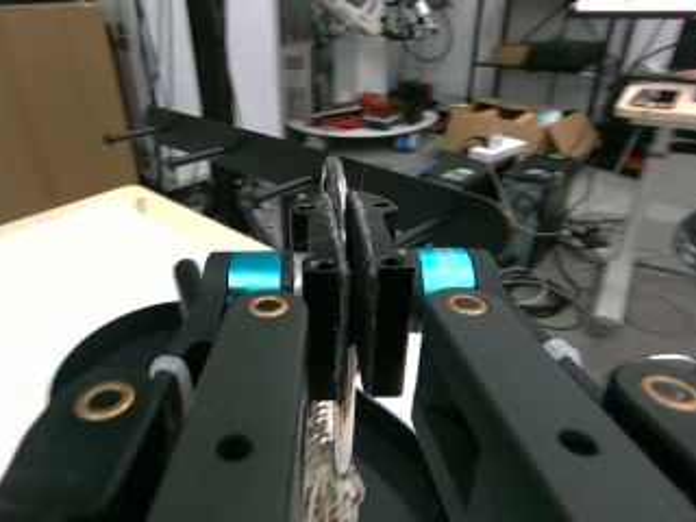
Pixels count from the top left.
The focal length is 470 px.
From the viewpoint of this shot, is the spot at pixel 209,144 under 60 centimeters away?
yes
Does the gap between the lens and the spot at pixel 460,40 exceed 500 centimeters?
no
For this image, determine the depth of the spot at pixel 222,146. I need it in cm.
The spot at pixel 222,146 sits about 25.8 centimeters away.
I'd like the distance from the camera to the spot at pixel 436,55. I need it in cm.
The camera is 317.2 centimeters from the spot at pixel 436,55.
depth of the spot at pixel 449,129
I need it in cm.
The camera is 254.5 centimeters from the spot at pixel 449,129.
